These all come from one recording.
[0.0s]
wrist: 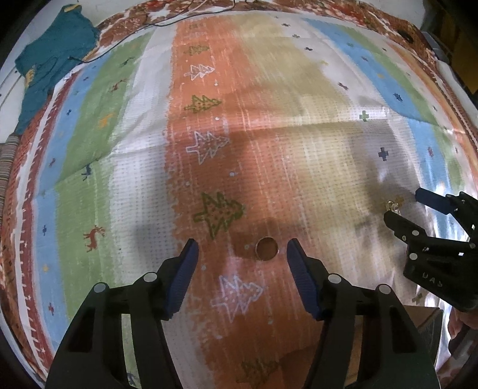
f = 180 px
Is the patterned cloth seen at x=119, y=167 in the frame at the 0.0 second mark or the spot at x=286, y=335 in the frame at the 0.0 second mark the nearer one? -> Pretty sure it's the spot at x=286, y=335 in the frame at the 0.0 second mark.
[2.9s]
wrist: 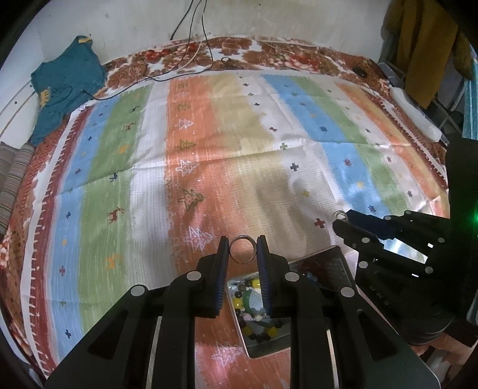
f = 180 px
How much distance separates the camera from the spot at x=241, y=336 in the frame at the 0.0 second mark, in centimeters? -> Close to 11.6 centimetres.
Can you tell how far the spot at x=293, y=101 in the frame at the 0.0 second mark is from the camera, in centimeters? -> The camera is 18.4 centimetres from the spot at x=293, y=101 in the frame at the 0.0 second mark.
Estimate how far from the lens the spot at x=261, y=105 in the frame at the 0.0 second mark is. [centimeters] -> Looks like 18.2 centimetres.
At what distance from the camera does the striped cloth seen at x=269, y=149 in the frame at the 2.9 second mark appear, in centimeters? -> It's 34.7 centimetres away.
